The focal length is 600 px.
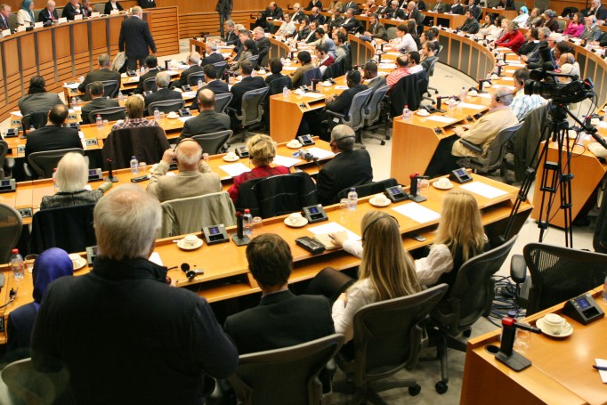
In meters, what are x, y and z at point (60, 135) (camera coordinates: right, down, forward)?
(-2.35, -0.65, 5.72)

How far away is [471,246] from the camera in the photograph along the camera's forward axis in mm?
3670

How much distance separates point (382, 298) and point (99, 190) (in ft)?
8.25

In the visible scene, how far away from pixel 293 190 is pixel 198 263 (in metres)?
1.31

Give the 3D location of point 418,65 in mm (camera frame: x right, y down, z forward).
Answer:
(1787, -2135, 9350)

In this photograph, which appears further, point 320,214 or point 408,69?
point 408,69

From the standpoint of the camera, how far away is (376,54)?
1176cm

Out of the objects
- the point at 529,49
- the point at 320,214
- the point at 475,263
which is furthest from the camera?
the point at 529,49

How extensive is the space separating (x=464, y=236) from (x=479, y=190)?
4.53ft

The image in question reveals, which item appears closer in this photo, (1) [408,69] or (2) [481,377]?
(2) [481,377]

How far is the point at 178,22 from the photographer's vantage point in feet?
57.1

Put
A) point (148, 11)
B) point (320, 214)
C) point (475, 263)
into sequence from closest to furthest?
1. point (475, 263)
2. point (320, 214)
3. point (148, 11)

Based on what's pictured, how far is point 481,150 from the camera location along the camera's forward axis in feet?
21.6

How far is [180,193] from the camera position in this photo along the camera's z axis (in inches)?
175

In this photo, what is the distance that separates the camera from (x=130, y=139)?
19.7 feet

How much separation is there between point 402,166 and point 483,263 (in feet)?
12.6

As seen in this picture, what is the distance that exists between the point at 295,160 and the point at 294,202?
105cm

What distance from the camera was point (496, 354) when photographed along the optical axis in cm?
283

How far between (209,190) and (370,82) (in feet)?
15.6

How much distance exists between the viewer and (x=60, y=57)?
1237 cm

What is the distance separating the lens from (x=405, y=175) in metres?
7.33

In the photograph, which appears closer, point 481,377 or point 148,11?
point 481,377

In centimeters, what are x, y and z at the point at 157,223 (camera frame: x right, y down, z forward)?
(-48, 7, 198)
